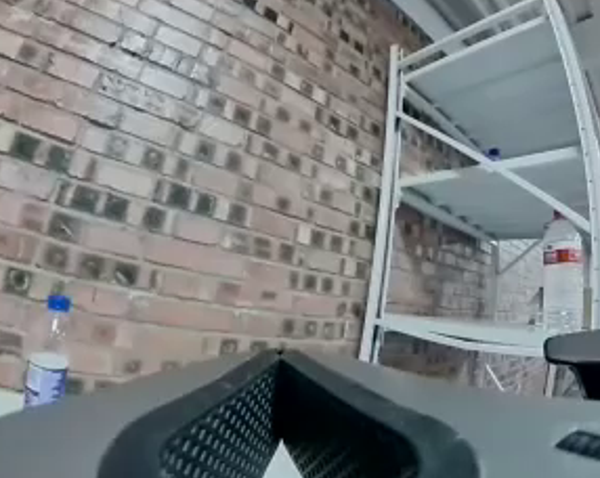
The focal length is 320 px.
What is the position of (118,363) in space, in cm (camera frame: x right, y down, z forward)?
(-35.5, 26.1, 57.5)

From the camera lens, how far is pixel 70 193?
0.516m

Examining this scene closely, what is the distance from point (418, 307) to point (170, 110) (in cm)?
106.7

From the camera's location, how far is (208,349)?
691mm

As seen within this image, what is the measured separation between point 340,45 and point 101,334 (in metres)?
1.085

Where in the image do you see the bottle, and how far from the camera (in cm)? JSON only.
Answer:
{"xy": [47, 374], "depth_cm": 34.4}

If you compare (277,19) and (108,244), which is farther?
(277,19)

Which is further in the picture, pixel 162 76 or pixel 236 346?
pixel 236 346

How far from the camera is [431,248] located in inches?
48.63

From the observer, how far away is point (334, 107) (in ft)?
3.040

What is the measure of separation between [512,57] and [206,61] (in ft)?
3.143

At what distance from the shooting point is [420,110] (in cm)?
119.8

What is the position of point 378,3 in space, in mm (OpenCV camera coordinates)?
(355, -998, 1110)

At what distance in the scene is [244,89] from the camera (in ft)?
2.427

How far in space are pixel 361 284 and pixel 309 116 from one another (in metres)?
0.533

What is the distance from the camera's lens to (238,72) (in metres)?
0.726

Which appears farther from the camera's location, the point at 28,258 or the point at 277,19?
the point at 277,19

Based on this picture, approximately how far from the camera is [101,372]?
55.5cm
